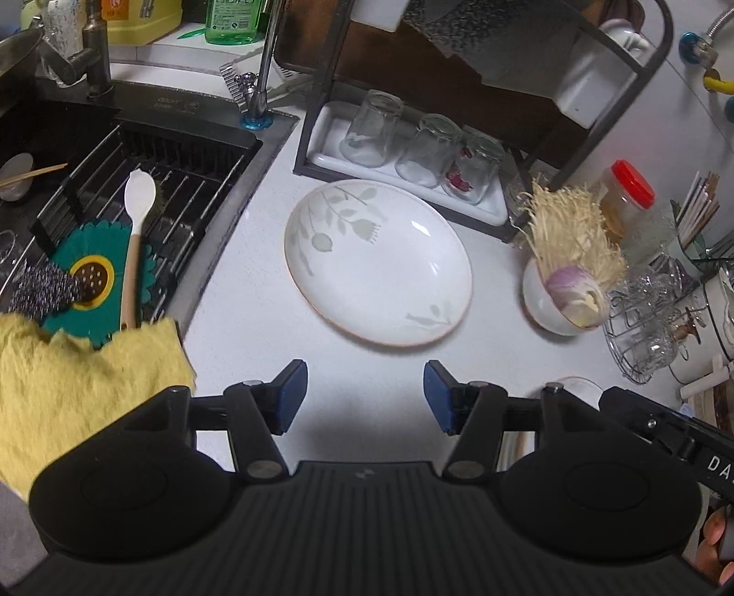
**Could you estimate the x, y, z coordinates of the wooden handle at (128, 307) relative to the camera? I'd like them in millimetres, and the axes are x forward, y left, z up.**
298, 250, -20

